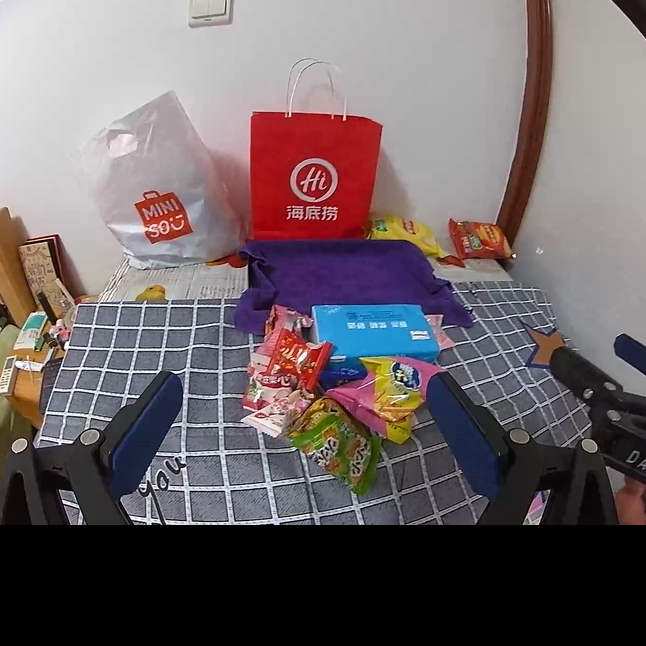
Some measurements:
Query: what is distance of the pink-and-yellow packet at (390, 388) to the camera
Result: Roughly 26.1 cm.
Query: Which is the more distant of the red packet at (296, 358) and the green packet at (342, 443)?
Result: The red packet.
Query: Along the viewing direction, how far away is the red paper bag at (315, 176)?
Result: Roughly 51.5 cm.
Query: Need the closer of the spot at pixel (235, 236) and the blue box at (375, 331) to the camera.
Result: The blue box at (375, 331).
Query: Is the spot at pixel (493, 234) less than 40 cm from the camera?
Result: No.
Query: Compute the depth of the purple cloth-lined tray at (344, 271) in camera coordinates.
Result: Roughly 54.6 cm.
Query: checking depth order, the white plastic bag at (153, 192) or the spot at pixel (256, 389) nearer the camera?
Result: The spot at pixel (256, 389).
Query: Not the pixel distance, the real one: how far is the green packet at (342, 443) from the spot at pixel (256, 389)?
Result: Roughly 12.0 cm.
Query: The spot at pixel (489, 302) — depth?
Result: Roughly 50.7 cm.
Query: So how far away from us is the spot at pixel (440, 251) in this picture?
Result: Roughly 63.4 cm.
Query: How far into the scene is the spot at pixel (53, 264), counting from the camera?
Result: Roughly 54.8 cm.
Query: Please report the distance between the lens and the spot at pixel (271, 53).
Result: Roughly 46.5 cm.
